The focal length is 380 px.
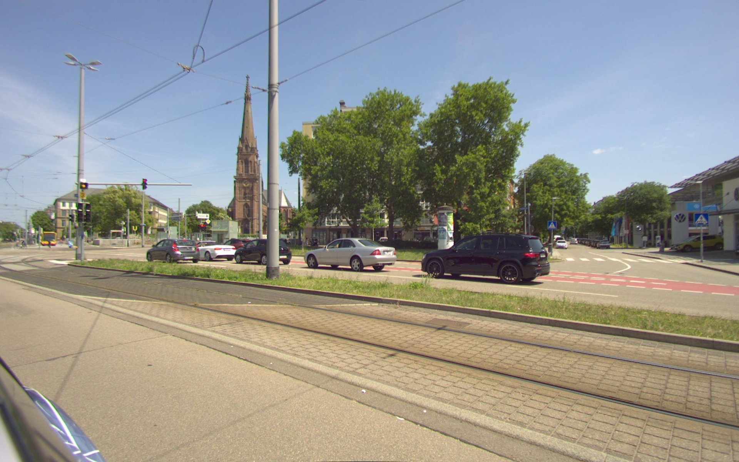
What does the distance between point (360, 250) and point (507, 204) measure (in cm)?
3129

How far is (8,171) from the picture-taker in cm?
2309

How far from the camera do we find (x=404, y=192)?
43.5 m

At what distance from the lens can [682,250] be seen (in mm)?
39417

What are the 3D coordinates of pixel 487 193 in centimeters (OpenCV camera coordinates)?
(877, -246, 2710)

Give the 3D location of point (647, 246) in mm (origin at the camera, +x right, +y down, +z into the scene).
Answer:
(47898, 2712, 64916)

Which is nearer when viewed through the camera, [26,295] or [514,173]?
[26,295]

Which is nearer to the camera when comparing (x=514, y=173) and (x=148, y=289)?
(x=148, y=289)

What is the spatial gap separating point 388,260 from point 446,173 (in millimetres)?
24536

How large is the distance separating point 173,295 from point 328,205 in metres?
45.7

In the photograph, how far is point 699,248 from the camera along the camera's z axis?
38757mm

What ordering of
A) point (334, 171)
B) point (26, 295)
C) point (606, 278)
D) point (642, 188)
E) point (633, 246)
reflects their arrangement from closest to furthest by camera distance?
point (26, 295)
point (606, 278)
point (334, 171)
point (642, 188)
point (633, 246)

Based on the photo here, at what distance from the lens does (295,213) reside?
5914cm

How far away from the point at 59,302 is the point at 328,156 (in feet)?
135

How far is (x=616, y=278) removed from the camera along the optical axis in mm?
15303

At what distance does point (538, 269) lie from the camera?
1220 cm

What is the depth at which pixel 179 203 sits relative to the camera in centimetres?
7473

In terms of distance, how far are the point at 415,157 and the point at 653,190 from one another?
46441 millimetres

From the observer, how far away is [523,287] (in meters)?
12.0

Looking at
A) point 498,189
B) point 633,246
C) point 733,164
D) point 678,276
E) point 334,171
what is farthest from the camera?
point 633,246

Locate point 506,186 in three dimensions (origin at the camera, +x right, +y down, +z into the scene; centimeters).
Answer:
(1542, -450, 4142)

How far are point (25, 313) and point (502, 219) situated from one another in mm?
36551
